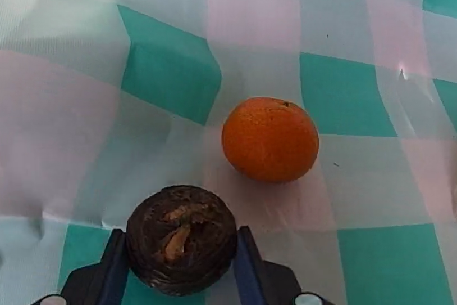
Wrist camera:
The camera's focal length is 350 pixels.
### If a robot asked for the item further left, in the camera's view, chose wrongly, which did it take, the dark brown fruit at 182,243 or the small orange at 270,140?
the small orange

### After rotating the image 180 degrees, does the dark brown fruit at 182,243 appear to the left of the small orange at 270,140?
no

